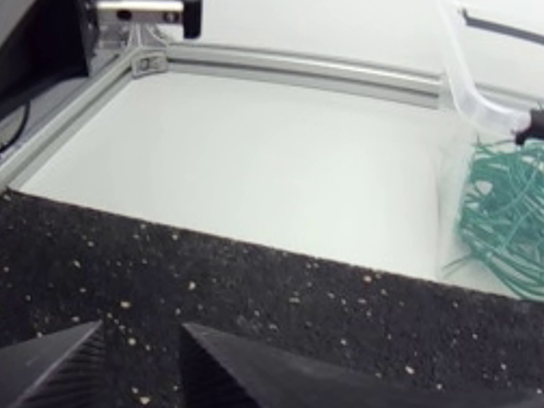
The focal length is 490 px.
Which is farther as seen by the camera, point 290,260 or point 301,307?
point 290,260

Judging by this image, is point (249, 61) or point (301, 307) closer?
point (301, 307)

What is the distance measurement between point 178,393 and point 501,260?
28.6cm

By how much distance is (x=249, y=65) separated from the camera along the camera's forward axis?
704 mm

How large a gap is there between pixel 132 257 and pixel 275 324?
0.438 feet

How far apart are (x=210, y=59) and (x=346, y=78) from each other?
0.204 m

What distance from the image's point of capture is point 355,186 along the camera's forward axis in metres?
0.514

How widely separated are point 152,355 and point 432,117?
1.645 feet

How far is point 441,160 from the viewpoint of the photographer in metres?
0.506

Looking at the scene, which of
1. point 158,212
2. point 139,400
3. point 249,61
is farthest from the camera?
point 249,61

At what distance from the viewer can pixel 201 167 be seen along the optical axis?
1.724 ft

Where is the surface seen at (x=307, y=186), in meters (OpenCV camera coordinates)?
(0.037, -0.018, 0.507)

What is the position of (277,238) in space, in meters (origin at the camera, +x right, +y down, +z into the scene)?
(0.005, 0.031, 0.442)

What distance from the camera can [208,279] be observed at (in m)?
0.381

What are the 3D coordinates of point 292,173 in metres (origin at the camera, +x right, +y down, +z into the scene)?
(0.022, -0.032, 0.526)

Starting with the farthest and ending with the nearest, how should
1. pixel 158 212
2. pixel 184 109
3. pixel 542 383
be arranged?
pixel 184 109 → pixel 158 212 → pixel 542 383

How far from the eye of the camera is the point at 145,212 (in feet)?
1.512

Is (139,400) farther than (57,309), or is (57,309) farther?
(57,309)

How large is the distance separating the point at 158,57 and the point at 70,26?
56.4 cm

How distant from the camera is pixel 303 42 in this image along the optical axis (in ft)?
2.302

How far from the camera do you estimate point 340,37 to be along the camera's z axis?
0.683 m

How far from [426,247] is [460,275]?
0.050 metres

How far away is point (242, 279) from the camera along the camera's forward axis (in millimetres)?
384
